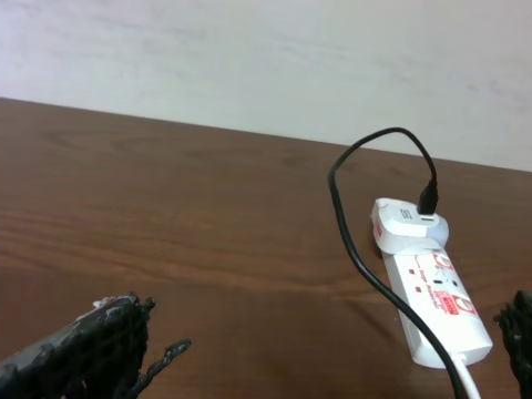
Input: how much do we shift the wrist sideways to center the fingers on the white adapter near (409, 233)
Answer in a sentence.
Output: Relative to the jaws, the side-to-side position of the white adapter near (409, 233) is 0.084 metres right.
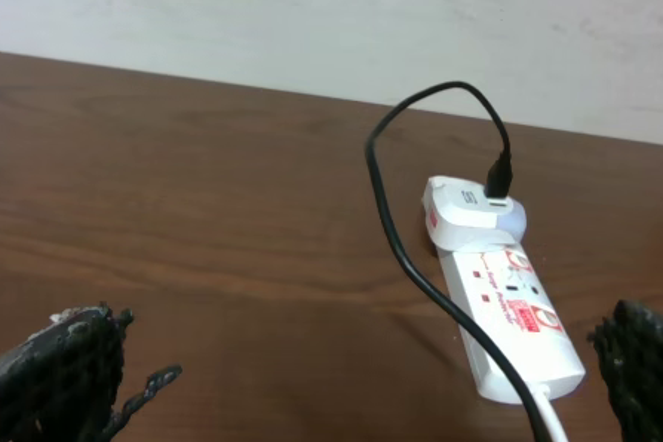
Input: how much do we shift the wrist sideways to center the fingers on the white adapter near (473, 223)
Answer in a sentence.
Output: Relative to the jaws, the side-to-side position of the white adapter near (473, 223) is 0.084 metres right.
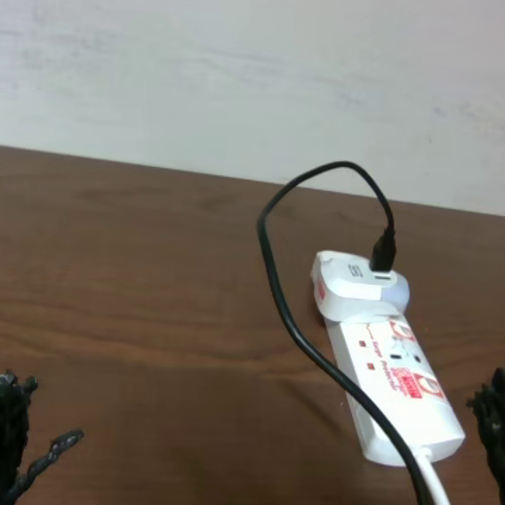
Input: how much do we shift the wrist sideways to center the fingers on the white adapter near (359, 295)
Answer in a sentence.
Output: Relative to the jaws, the side-to-side position of the white adapter near (359, 295) is 0.084 metres right.
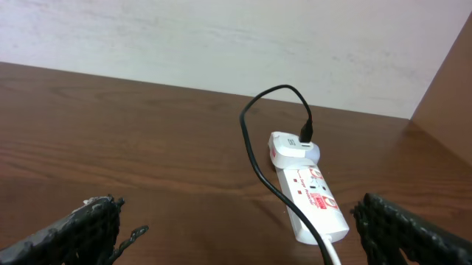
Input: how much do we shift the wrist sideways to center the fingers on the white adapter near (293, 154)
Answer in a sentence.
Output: Relative to the jaws, the side-to-side position of the white adapter near (293, 154) is 0.084 metres right.
